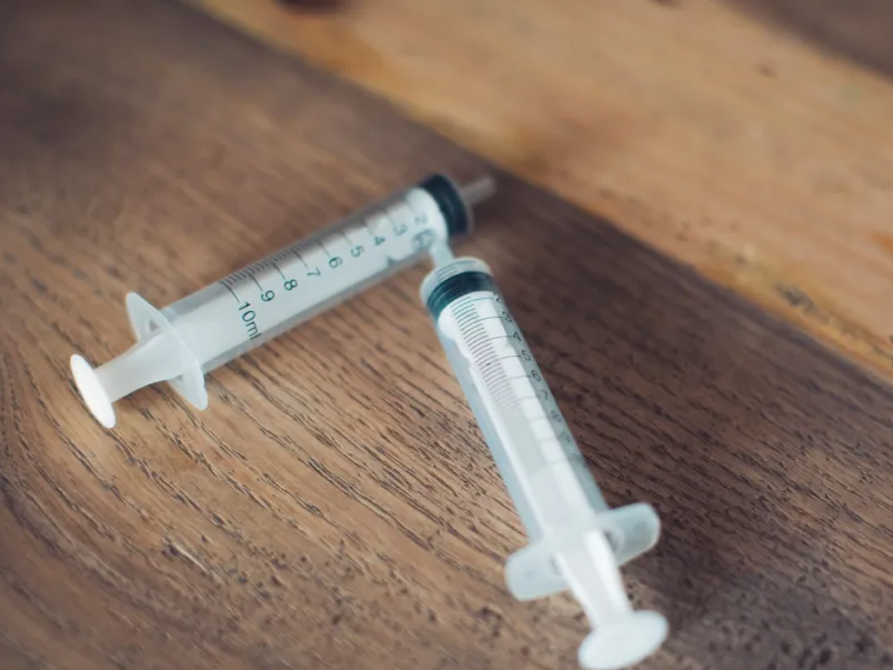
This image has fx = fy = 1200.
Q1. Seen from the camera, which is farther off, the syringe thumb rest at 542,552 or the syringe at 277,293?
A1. The syringe.

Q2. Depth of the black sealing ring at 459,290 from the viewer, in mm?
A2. ~250 mm.

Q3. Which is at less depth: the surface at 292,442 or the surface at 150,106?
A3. The surface at 292,442.

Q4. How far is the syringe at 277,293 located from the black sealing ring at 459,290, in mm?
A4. ~39 mm.

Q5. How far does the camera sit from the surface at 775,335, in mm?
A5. ~268 mm.

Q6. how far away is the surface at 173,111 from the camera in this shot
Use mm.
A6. ~293 mm.

